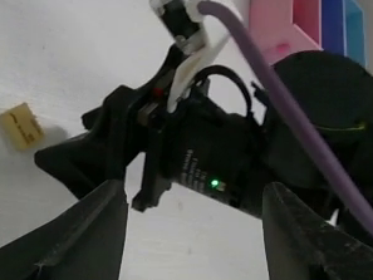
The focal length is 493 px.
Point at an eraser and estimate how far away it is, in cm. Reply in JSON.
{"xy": [23, 128], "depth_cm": 37.3}
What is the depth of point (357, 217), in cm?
24.7
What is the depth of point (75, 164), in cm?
33.7
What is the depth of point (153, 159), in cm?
30.6
